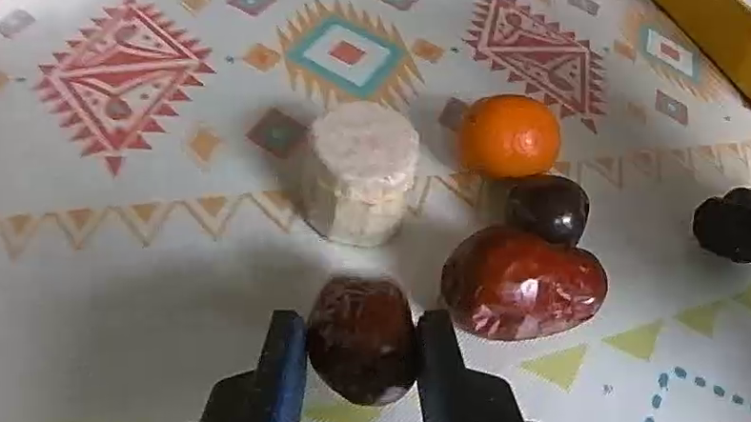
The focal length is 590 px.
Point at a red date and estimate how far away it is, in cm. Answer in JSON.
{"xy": [363, 341], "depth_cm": 10.9}
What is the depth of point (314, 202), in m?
0.167
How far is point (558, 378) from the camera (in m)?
0.151
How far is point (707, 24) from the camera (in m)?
0.286
